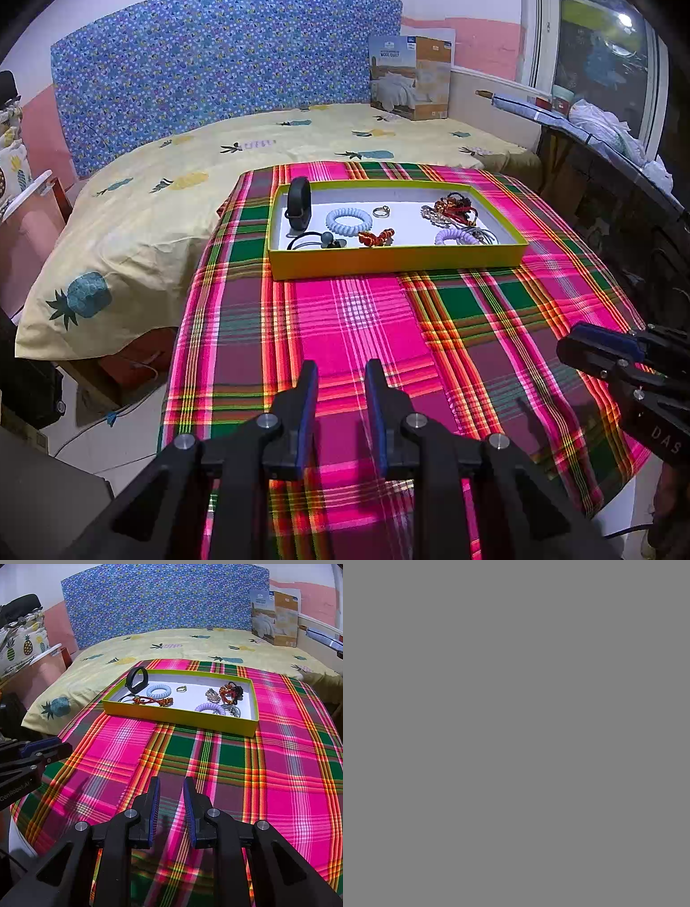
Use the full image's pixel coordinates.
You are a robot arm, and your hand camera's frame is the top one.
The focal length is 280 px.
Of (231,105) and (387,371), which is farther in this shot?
(231,105)

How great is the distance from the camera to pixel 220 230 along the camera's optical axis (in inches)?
12.17

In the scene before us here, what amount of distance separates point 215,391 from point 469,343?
0.658 ft

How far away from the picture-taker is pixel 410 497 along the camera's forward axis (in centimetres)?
12.0

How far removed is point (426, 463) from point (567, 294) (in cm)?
31.9

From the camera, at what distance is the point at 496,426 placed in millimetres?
152

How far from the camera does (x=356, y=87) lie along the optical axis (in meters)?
1.386

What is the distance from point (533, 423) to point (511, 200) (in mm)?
407

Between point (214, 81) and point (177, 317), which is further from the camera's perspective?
point (214, 81)

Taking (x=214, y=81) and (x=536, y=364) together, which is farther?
(x=214, y=81)

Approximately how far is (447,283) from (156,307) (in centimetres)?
52.6

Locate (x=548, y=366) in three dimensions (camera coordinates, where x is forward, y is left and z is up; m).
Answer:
(0.186, -0.183, -0.074)

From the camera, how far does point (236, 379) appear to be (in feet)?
0.573

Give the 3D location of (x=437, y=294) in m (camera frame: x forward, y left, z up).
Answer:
(0.246, -0.085, -0.013)

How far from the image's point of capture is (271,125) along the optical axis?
1083mm

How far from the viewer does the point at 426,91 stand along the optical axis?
3.948ft

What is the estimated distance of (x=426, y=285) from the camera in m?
0.252
